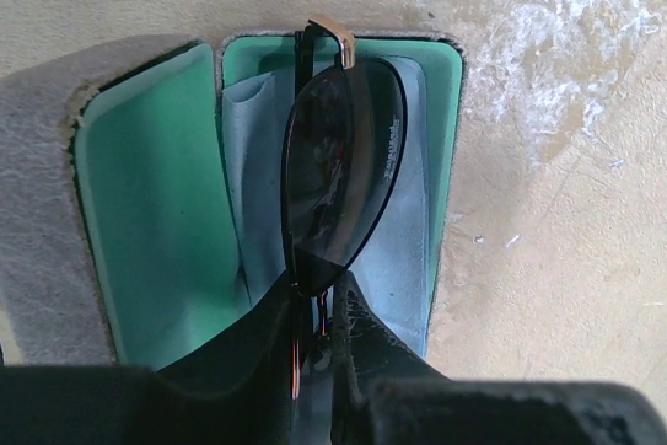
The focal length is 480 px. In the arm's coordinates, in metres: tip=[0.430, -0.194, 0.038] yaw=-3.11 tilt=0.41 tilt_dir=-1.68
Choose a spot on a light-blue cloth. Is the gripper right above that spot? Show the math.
Light-blue cloth: at (394, 261)
Where the gripper would land: (318, 283)
Offset right in the image: about 0.025 m
Offset up in the image: about -0.001 m
Image right, in the arm's axes = (cos(yaw), sin(yaw)) = (cos(-3.11), sin(-3.11)) = (-1.000, -0.032)
Image up, in the arm's axes = (-sin(yaw), cos(yaw)) = (0.032, -1.000)
Move = offset right * image right + offset up * image up = 0.025 * (-1.000, -0.032) + (-0.001) * (0.032, -1.000) = (-0.025, 0.000) m
Target = tip + move = (0.430, -0.194) + (-0.025, 0.000) = (0.405, -0.194) m
Distance to move = sqrt((-0.025)^2 + 0.000^2) = 0.025 m
Lined up (within 0.02 m)? 0.025 >= 0.02, so no
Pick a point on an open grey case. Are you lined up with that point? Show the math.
Open grey case: at (20, 187)
Where the gripper would land: (318, 283)
Offset right in the image: about -0.038 m
Offset up in the image: about 0.060 m
Image right, in the arm's axes = (cos(yaw), sin(yaw)) = (cos(-3.11), sin(-3.11)) = (-1.000, -0.032)
Image up, in the arm's axes = (-sin(yaw), cos(yaw)) = (0.032, -1.000)
Move = offset right * image right + offset up * image up = -0.038 * (-1.000, -0.032) + 0.060 * (0.032, -1.000) = (0.040, -0.059) m
Target = tip + move = (0.430, -0.194) + (0.040, -0.059) = (0.470, -0.253) m
Distance to move = sqrt(0.040^2 + (-0.059)^2) = 0.071 m
Lined up (within 0.02 m)? 0.071 >= 0.02, so no
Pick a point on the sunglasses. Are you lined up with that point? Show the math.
Sunglasses: at (342, 169)
Where the gripper would land: (318, 283)
Offset right in the image: about 0.006 m
Offset up in the image: about 0.040 m
Image right, in the arm's axes = (cos(yaw), sin(yaw)) = (cos(-3.11), sin(-3.11)) = (-1.000, -0.032)
Image up, in the arm's axes = (-sin(yaw), cos(yaw)) = (0.032, -1.000)
Move = offset right * image right + offset up * image up = 0.006 * (-1.000, -0.032) + 0.040 * (0.032, -1.000) = (-0.005, -0.040) m
Target = tip + move = (0.430, -0.194) + (-0.005, -0.040) = (0.425, -0.234) m
Distance to move = sqrt((-0.005)^2 + (-0.040)^2) = 0.040 m
Lined up (within 0.02 m)? 0.040 >= 0.02, so no
